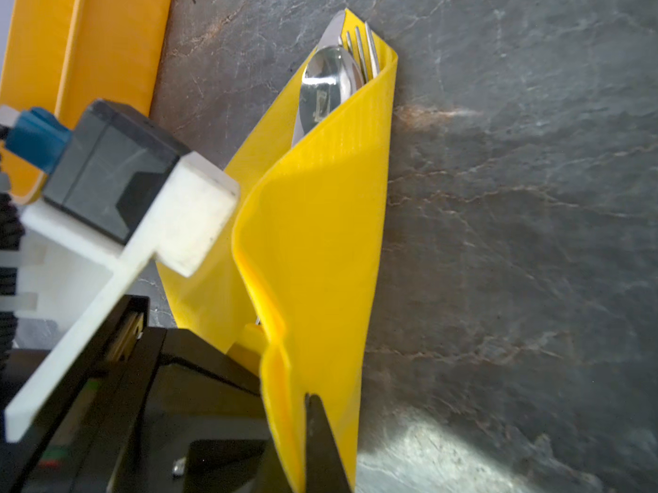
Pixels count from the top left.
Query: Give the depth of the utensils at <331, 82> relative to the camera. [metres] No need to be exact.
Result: ~0.15 m
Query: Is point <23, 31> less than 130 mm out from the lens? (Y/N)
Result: N
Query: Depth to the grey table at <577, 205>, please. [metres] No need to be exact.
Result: ~0.11 m
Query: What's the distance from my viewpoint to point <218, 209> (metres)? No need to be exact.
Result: ~0.09 m
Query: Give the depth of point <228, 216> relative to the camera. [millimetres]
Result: ~91 mm
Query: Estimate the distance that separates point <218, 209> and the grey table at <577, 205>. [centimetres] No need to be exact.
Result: ~12 cm
